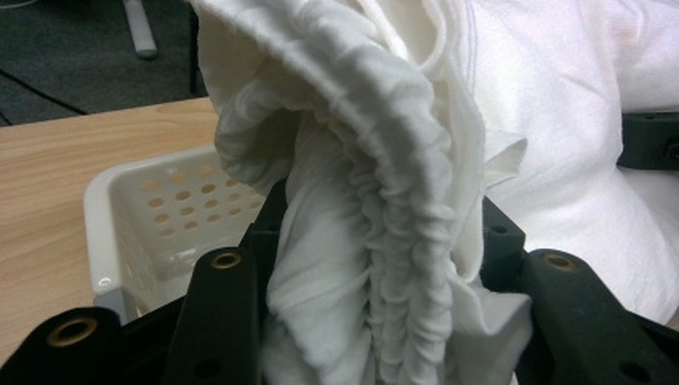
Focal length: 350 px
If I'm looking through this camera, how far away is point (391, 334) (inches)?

It's roughly 2.6 in from the lens.

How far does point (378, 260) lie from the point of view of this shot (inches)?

Somewhere near 2.6 in.

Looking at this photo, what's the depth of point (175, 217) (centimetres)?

21.6 cm, roughly.

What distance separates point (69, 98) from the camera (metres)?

Its depth is about 1.077 m.

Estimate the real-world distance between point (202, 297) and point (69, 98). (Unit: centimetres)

Close to 134.2 cm.

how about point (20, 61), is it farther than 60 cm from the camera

yes

